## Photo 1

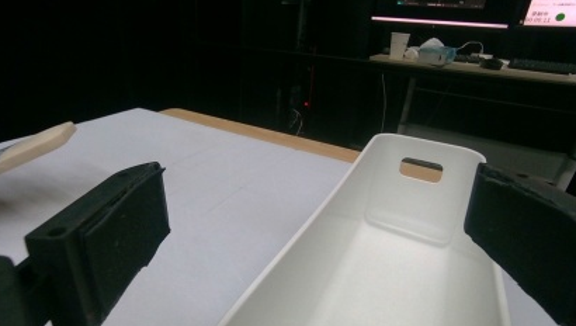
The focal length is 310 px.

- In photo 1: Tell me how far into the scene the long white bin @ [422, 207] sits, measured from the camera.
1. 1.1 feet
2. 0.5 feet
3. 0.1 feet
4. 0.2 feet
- 1
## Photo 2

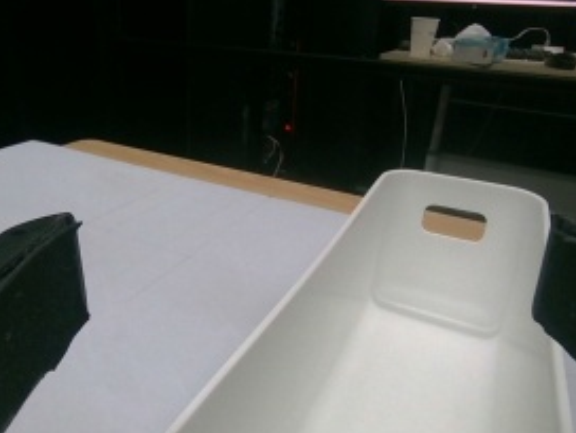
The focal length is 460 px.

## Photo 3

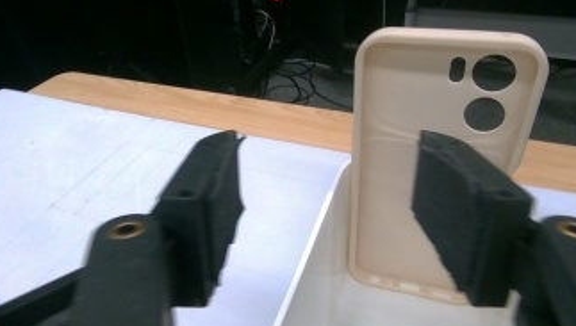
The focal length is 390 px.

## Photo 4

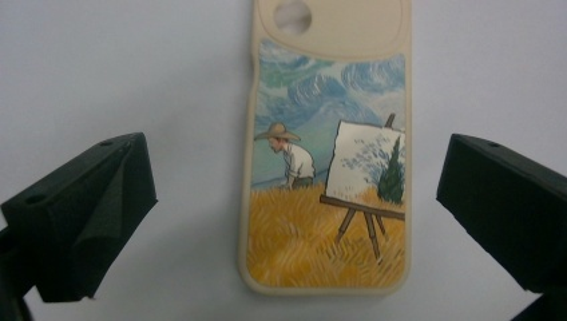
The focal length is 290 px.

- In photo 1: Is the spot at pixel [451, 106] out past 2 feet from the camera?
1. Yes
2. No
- 1
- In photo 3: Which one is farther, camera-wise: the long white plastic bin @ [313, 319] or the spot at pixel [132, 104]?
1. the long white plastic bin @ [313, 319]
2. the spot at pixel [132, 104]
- 2
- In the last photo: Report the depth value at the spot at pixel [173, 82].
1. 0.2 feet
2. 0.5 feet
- 2
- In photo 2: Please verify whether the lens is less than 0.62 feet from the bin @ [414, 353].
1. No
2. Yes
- 1
